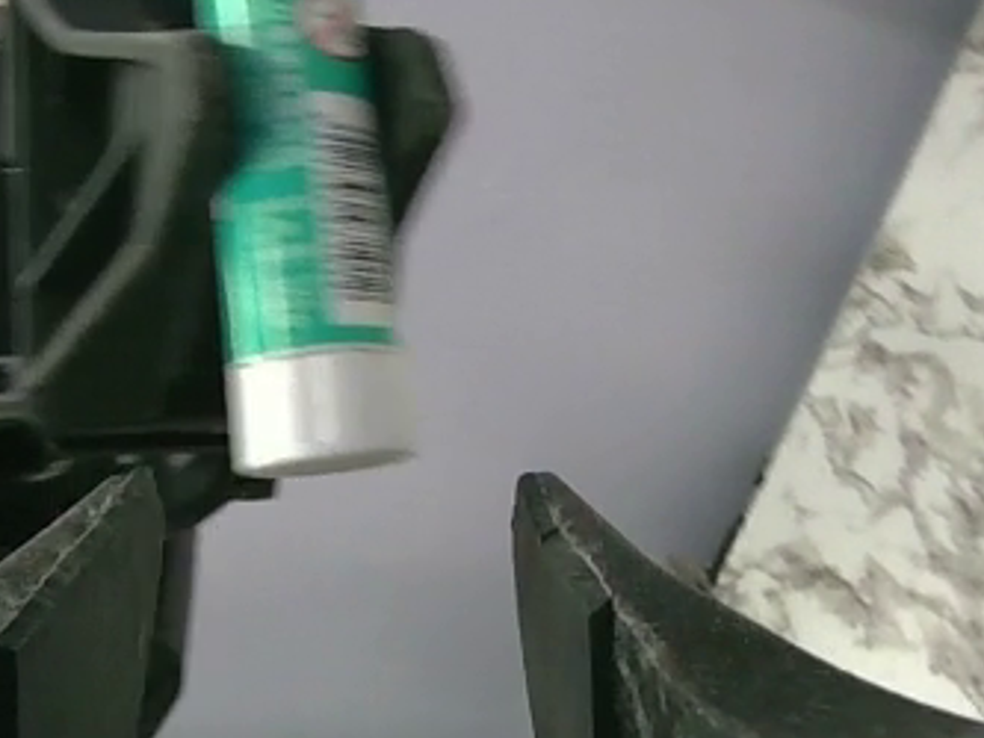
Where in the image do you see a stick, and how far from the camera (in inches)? (302, 193), 5 in
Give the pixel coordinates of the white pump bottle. This photo doesn't show any white pump bottle.
